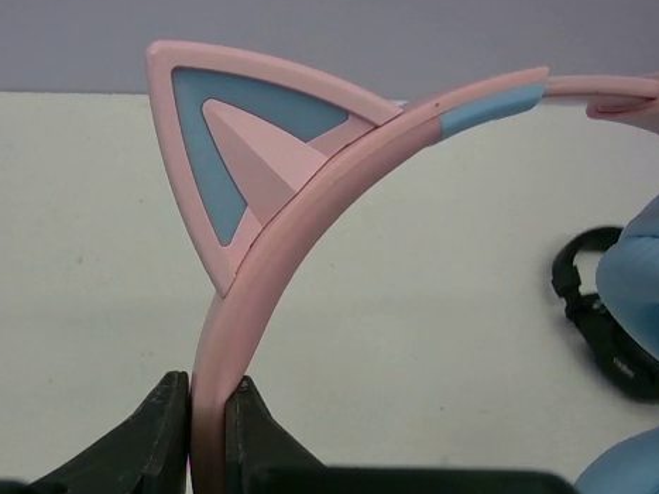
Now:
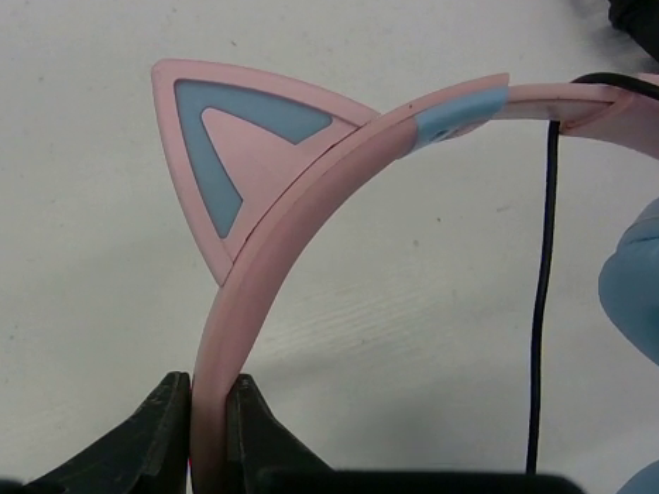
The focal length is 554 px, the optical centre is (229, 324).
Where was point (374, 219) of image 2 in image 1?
[400, 397]
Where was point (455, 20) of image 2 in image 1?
[471, 286]
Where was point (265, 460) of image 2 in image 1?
on the gripper
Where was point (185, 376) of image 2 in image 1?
on the gripper
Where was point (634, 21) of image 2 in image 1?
[578, 318]
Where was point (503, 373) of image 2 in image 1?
out of view
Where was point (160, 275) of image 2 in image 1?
hidden
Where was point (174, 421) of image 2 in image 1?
on the gripper
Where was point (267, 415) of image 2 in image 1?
on the gripper
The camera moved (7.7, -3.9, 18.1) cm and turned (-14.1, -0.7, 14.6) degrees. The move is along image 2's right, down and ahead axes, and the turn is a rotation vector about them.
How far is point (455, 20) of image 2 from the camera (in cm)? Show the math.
Match in image 1: (471, 286)
Lens distortion: small
With the camera's turn undone = (471, 286) rotated by (14.1, 0.7, -14.6) degrees = (458, 78)
Disparity in y = 78 - 20 = 58 px
Pixels from centre = 78 - 324 = -246 px
Depth = (focal length × move down - pixels from centre × move ahead) / disparity = (554 × (-3.9) - (-246) × 18.1) / 58 = (-2160.6 - (-4452.6)) / 58 = 2292 / 58 = 39.5 cm
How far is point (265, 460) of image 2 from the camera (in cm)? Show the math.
Match in image 1: it moves with the camera, so can't triangulate
Depth ≈ 8.6 cm
